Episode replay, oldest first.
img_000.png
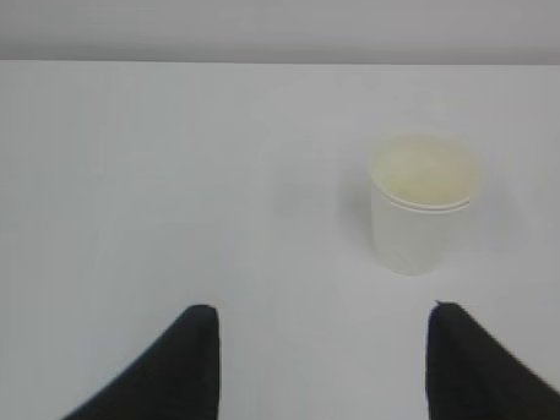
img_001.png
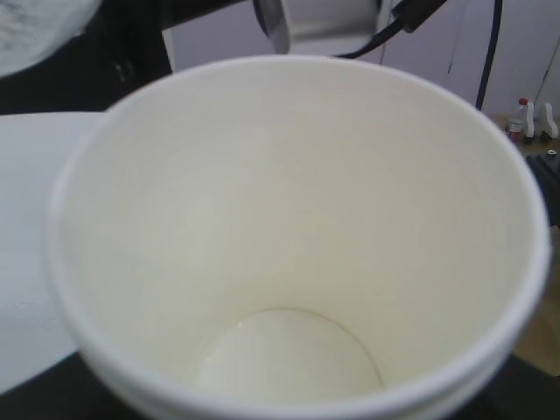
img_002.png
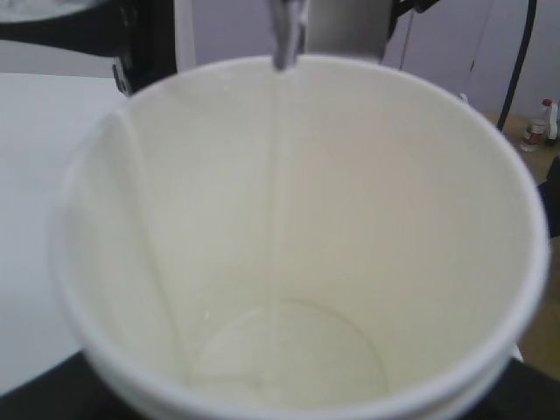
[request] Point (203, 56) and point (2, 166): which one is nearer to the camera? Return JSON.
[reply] {"estimate": "point (2, 166)"}
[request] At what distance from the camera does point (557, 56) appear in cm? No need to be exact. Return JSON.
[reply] {"estimate_cm": 138}
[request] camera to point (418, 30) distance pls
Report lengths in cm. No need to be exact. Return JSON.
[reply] {"estimate_cm": 129}
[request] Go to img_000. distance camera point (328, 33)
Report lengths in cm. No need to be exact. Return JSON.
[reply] {"estimate_cm": 59}
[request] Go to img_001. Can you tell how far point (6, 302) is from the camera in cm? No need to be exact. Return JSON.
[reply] {"estimate_cm": 27}
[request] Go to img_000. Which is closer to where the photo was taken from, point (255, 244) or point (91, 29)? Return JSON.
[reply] {"estimate": "point (255, 244)"}
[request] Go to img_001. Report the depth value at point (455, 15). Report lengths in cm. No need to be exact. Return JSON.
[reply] {"estimate_cm": 128}
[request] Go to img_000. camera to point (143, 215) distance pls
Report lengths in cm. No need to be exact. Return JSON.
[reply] {"estimate_cm": 47}
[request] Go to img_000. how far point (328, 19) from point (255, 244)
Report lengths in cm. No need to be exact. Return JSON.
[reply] {"estimate_cm": 25}
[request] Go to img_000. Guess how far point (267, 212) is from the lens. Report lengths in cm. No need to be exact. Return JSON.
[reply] {"estimate_cm": 47}
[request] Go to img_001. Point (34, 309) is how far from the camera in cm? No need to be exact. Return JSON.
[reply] {"estimate_cm": 27}
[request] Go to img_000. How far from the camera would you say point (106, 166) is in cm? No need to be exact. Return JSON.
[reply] {"estimate_cm": 50}
